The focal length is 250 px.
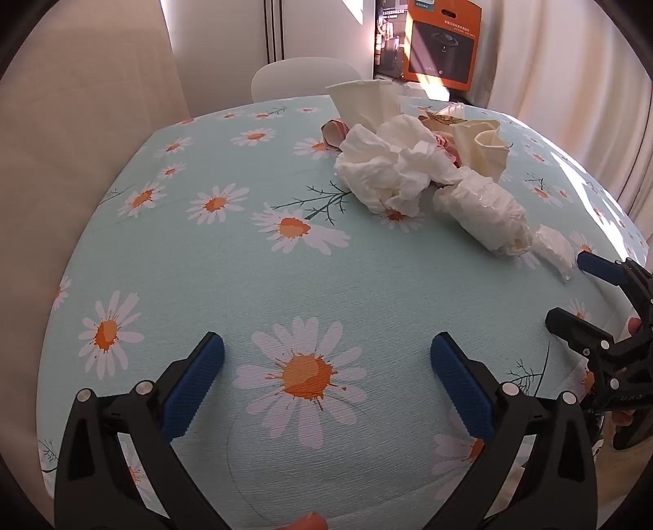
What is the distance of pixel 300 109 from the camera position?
364 millimetres

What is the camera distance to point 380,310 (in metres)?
0.128

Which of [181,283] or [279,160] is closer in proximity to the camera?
[181,283]

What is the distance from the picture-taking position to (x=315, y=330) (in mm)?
121

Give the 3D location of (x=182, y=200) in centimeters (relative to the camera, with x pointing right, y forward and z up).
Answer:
(-13.0, 19.6, 5.9)

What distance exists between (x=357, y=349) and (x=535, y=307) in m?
0.126

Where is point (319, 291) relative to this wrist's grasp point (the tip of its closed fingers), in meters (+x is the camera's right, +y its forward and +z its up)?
(-0.003, 0.005, 0.020)

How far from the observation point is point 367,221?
0.172 meters

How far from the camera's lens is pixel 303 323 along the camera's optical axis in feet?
0.405

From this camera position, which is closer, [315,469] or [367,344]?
[315,469]

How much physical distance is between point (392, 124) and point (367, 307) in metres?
0.128

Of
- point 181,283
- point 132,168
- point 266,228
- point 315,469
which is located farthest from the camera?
point 132,168

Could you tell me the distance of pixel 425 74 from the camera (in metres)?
0.820

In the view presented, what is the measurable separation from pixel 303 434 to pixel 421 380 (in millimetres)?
59

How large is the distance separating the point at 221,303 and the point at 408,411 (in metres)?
0.110

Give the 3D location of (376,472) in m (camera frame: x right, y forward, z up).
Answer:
(0.021, 0.076, -0.086)

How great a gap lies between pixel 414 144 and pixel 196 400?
184 millimetres

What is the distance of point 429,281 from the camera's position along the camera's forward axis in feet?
0.456

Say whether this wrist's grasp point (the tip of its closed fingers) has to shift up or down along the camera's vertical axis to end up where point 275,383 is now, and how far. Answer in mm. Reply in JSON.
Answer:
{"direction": "down", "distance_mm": 19}

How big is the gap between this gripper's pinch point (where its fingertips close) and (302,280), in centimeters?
3.1

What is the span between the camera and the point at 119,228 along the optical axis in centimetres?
17.6

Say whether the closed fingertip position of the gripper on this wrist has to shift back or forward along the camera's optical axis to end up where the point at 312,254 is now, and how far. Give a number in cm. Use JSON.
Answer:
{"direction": "forward", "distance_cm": 2.3}

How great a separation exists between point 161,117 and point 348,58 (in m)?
0.972

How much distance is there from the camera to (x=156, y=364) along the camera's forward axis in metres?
0.104

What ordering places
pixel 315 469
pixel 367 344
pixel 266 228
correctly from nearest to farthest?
pixel 315 469
pixel 367 344
pixel 266 228

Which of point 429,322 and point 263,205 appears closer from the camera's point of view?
point 429,322

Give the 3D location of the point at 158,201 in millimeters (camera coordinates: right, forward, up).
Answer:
(-161, 198, 61)
